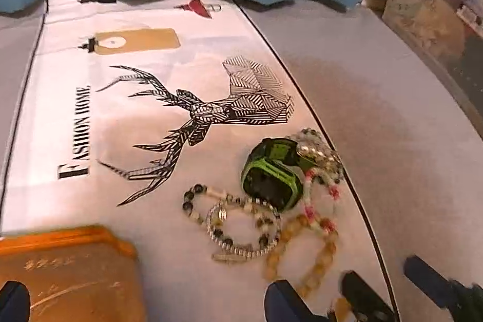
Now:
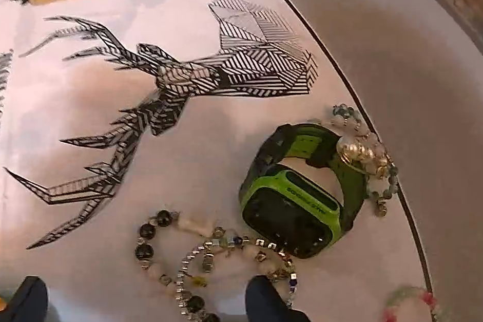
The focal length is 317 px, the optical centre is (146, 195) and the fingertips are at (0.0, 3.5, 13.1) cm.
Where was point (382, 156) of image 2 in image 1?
[330, 156]
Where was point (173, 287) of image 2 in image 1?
[205, 224]
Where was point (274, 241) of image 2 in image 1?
[260, 200]
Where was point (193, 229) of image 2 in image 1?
[215, 195]
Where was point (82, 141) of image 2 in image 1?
[147, 147]
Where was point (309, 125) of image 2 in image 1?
[282, 138]
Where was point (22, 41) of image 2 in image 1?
[95, 81]
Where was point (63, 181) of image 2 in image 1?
[137, 168]
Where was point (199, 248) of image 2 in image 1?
[218, 205]
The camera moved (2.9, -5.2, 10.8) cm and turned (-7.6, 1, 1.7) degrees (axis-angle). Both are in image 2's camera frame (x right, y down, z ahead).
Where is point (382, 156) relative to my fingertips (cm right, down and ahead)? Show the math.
In image 1: (330, 156)
Lens distortion: too large to triangulate
Depth by eye ~ 13.8 cm
Right of the camera ~ 13.0 cm
Down from the camera ~ -2.2 cm
From the fingertips = (right, down, depth) - fingertips = (13.0, -2.2, 13.8) - (0.0, 3.5, 13.1) = (13.0, -5.7, 0.7) cm
Between the fingers? no
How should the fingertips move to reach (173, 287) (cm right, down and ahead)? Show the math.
In image 1: (205, 224)
Lens distortion: small
Corrected for the turn = (205, 224) rotated by (7.6, -1, -1.7) degrees = (199, 180)
Shift in y = 180 - 287 = -107 px
Pixels from centre = 180 - 195 = -15 px
Depth = (focal length * move down - pixels from centre * move ahead) / shift = (317 * (-5.2) - (-15) * 10.8) / (-107) = (-1648.4 - (-162)) / (-107) = -1486.4 / (-107) = 13.9 cm
Right of the camera = (x - centre x) * depth / focal length = (173 - 146) * 13.9 / 317 = 1.2 cm
Down from the camera = (y - centre y) * depth / focal length = (287 - 195) * 13.9 / 317 = 4.0 cm
From the fingertips = (right, down, depth) - fingertips = (1.2, 4.0, 13.9) - (0.0, 3.5, 13.1) = (1.2, 0.5, 0.8) cm
Between the fingers? maybe
